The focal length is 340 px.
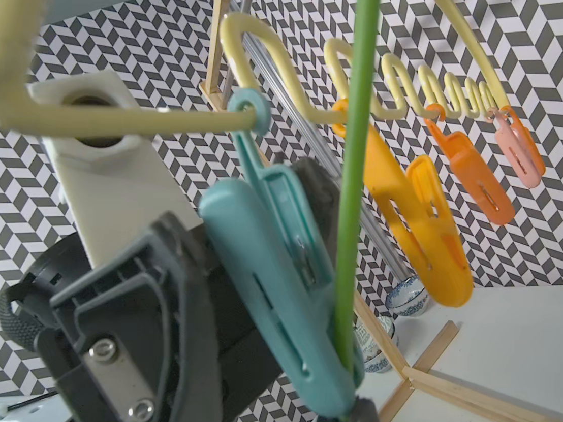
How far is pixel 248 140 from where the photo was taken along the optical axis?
0.283 ft

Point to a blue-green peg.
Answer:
(277,269)

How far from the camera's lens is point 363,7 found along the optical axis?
6.5 centimetres

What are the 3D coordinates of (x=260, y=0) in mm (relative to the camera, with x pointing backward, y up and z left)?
(-769, 432, 40)

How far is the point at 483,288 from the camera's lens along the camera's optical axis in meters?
0.645

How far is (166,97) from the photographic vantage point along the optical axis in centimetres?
81.1

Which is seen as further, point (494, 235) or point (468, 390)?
point (494, 235)

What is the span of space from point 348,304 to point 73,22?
36.06 inches

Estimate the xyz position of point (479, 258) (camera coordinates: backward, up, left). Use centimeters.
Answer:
(-64.1, -9.0, -40.2)

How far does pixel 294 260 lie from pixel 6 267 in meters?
0.799

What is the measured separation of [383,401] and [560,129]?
19.16 inches

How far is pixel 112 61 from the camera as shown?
31.15 inches

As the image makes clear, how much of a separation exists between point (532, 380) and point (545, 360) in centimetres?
3.5

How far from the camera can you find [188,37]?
0.851 metres

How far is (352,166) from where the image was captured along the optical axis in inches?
2.67

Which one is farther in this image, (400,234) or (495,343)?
(495,343)

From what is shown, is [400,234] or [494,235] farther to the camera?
[494,235]

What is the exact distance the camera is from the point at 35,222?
71.9 cm
